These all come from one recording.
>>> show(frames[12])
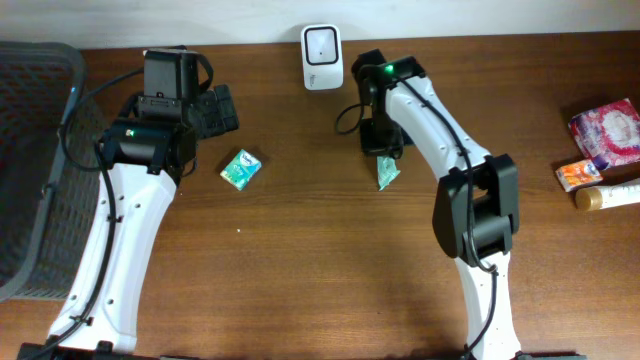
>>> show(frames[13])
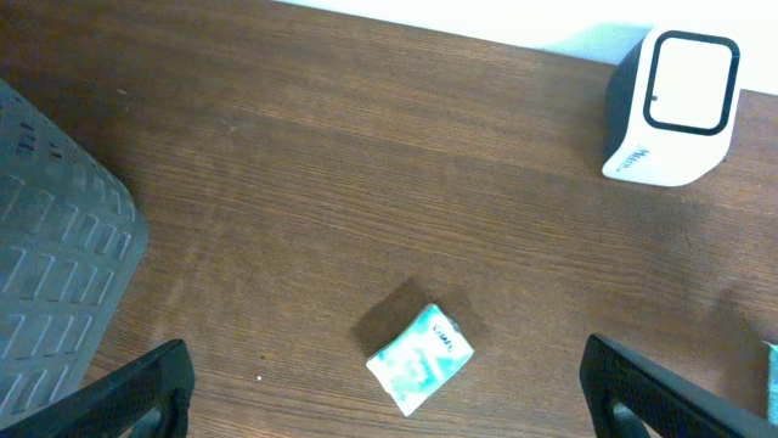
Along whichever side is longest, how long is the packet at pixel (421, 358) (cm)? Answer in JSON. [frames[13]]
{"result_cm": 7.8}

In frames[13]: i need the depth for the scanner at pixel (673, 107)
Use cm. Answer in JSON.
{"result_cm": 34.7}

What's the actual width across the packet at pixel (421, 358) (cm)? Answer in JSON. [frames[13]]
{"result_cm": 5.2}

